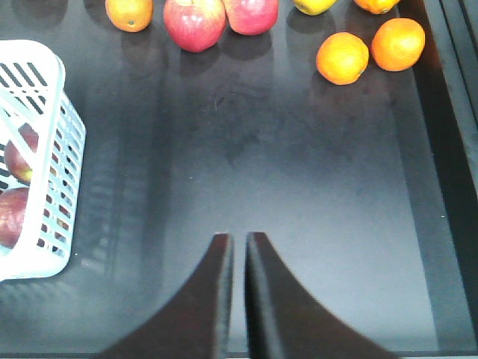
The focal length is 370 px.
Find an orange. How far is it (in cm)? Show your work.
Location: (342, 55)
Opposite edges: (322, 44), (362, 71)
Span in the image = √((362 − 322)² + (71 − 44)²) = 48 px
Real span ≈ 7.0 cm
Distance from the camera = focal length × real span ÷ span in the image = 370 × 7.0 ÷ 48 = 54.0 cm
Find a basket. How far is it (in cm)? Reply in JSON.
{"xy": [33, 99], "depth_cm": 49.7}
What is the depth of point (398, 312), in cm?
45.2
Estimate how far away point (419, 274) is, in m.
0.469
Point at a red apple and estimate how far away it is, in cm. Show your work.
Location: (195, 22)
Opposite edges: (165, 26), (225, 26)
Span in the image = 225 − 165 = 60 px
Real span ≈ 9.1 cm
Distance from the camera = focal length × real span ÷ span in the image = 370 × 9.1 ÷ 60 = 56.1 cm
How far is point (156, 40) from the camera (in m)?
0.622
